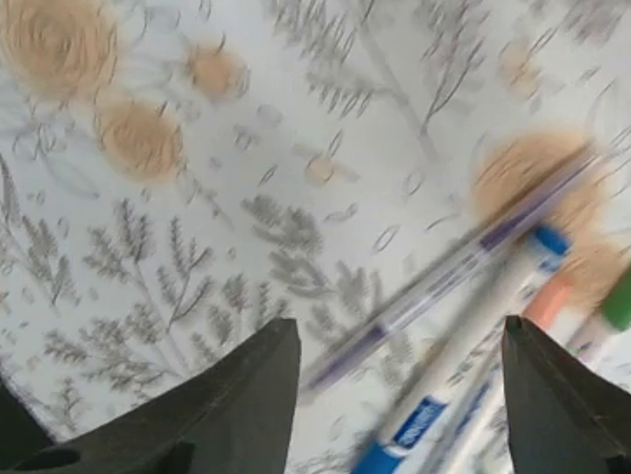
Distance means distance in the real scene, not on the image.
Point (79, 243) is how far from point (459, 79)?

roughly 6.1 in

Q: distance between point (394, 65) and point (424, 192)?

roughly 1.8 in

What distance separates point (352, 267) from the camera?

roughly 10.2 in

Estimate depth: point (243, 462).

roughly 3.9 in

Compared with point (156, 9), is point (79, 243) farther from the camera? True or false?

true

